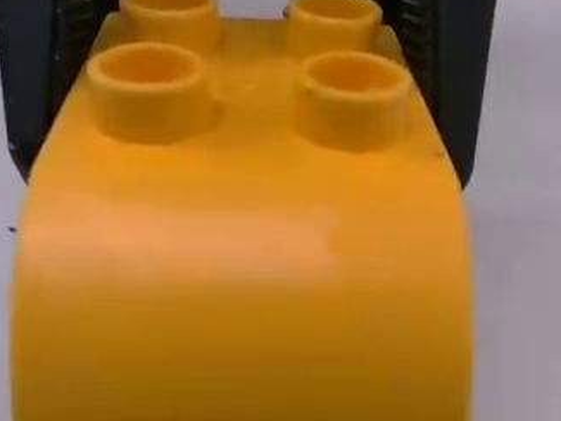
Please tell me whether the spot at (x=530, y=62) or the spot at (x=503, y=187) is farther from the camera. The spot at (x=530, y=62) is the more distant one.
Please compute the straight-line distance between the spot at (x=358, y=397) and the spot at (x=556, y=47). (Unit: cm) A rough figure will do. roughly 26 cm
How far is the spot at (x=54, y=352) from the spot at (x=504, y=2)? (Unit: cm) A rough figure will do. Looks like 30 cm.
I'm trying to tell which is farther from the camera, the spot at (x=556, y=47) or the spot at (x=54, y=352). The spot at (x=556, y=47), I'd say.
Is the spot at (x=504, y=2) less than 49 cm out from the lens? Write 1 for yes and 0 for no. 1
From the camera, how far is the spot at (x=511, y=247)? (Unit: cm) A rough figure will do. About 17 cm from the camera.
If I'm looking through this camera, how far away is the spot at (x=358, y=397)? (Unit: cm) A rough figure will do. Somewhere near 5 cm.
